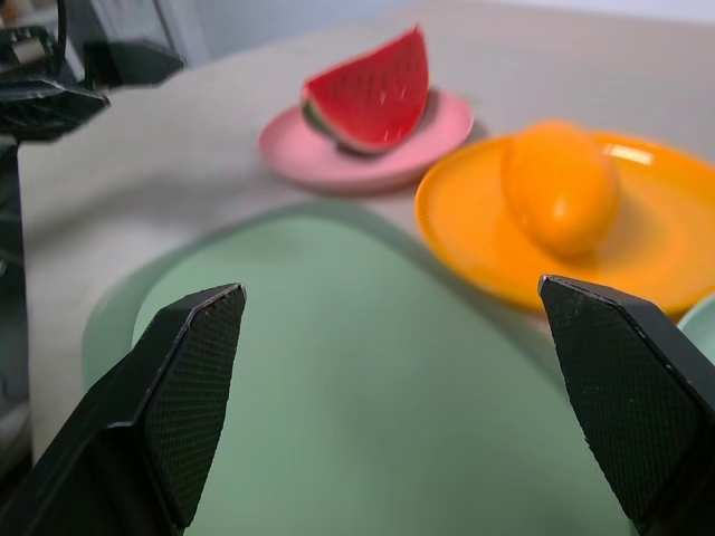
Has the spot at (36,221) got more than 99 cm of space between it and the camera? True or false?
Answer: false
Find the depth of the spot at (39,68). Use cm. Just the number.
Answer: 26.5
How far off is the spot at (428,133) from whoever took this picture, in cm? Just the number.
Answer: 40.2
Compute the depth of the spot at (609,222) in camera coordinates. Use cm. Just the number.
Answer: 23.8
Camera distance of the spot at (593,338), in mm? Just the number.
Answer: 80
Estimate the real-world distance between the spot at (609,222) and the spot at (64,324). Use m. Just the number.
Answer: 0.334
